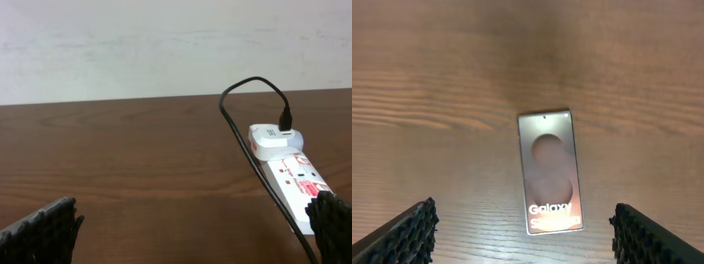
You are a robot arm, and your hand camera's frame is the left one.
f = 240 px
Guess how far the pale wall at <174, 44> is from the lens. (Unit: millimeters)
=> The depth is 553 mm.
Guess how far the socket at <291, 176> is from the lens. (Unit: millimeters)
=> The depth is 303 mm.
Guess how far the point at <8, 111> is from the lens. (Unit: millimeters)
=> The depth is 602 mm.
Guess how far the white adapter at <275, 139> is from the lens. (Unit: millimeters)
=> The depth is 323 mm.
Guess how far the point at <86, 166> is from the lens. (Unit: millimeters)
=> The depth is 392 mm.
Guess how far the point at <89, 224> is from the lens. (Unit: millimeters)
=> The depth is 295 mm.
